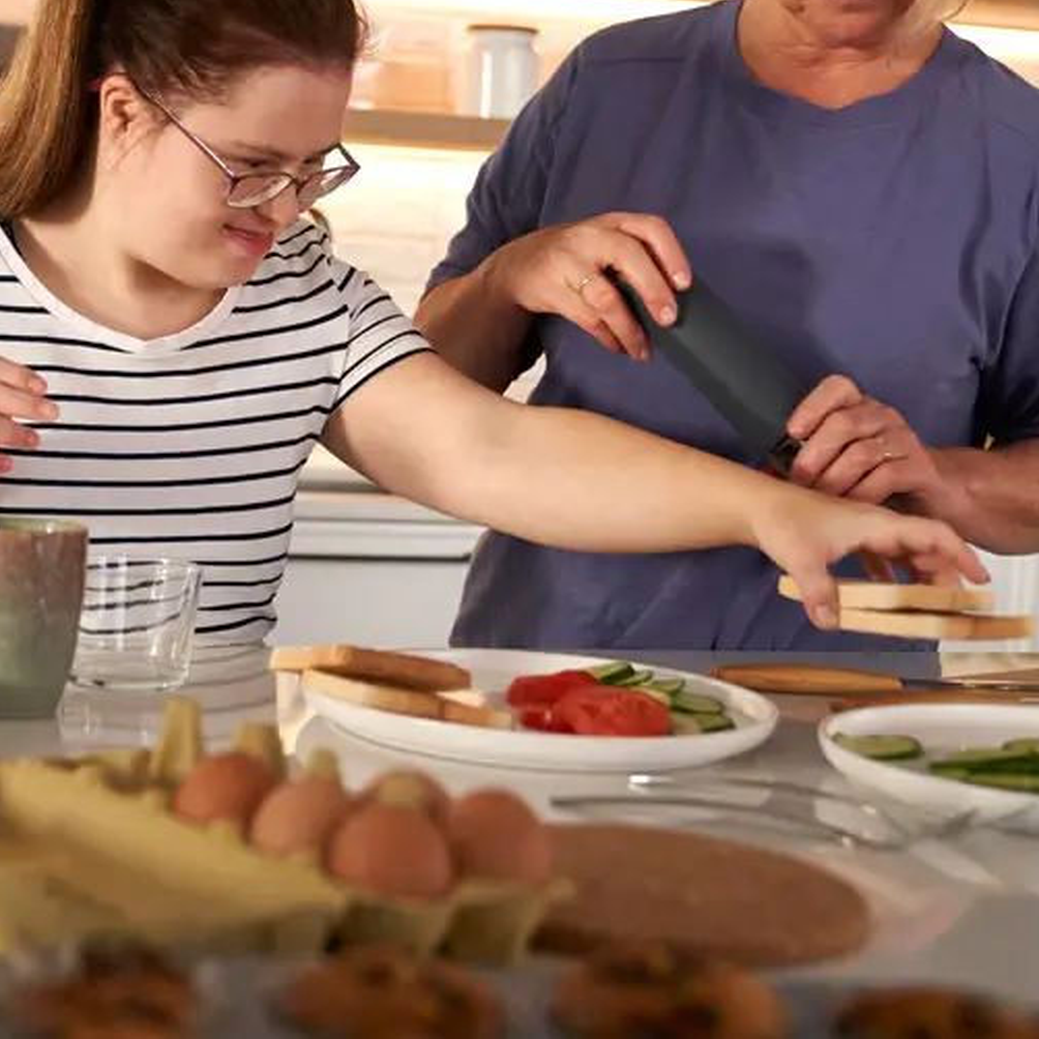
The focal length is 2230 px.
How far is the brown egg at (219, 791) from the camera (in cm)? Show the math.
Endpoints: (247, 753), (199, 825)
Physical span ≈ 3.6 cm
Apparent span = √((247 − 199)² + (825 − 753)²) = 87 px
Depth = focal length × physical span / apparent span = 2230 × 3.6 / 87 = 92.3 cm
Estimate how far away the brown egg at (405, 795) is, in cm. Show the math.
Endpoints: (359, 793), (447, 819)
Physical span ≈ 3.8 cm
Apparent span = √((447 − 359)² + (819 − 793)²) = 92 px
Depth = focal length × physical span / apparent span = 2230 × 3.8 / 92 = 92.1 cm
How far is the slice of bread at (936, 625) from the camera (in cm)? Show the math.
Endpoints: (839, 623), (1034, 630)
Physical span ≈ 12.8 cm
Apparent span = √((1034 − 839)² + (630 − 623)²) = 195 px
Depth = focal length × physical span / apparent span = 2230 × 12.8 / 195 = 146.4 cm
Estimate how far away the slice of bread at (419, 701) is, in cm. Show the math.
Endpoints: (303, 685), (511, 715)
Physical span ≈ 12.9 cm
Apparent span = √((511 − 303)² + (715 − 685)²) = 210 px
Depth = focal length × physical span / apparent span = 2230 × 12.9 / 210 = 137.0 cm
